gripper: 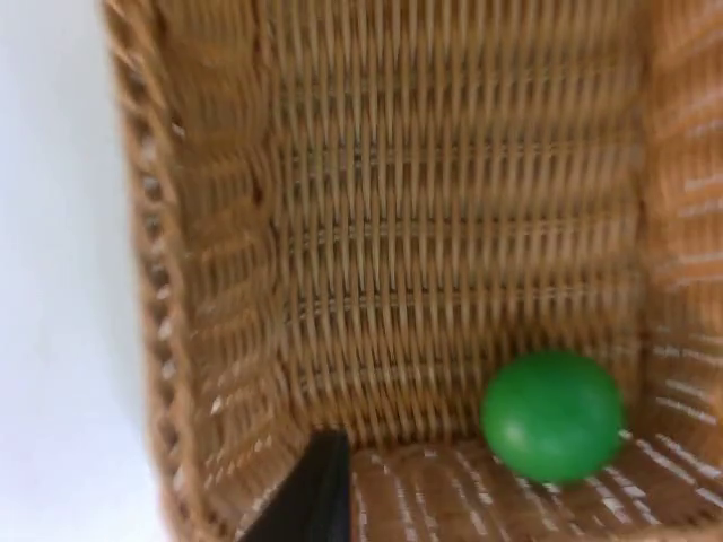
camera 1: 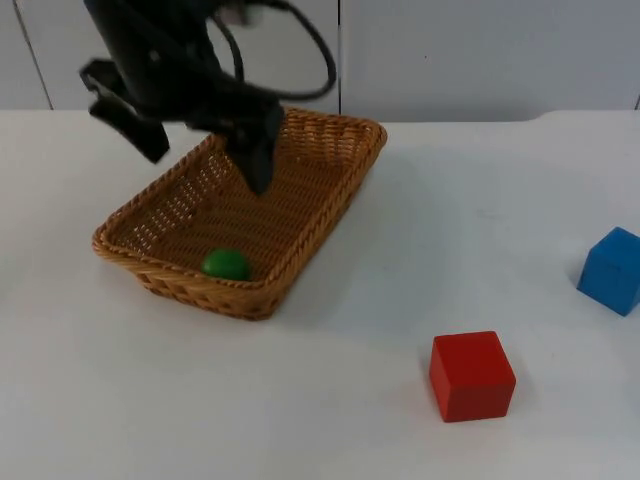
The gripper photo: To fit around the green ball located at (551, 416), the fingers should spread 4 centimetres.
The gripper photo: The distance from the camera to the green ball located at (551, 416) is 21 centimetres.
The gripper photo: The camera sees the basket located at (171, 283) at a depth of 20 centimetres.
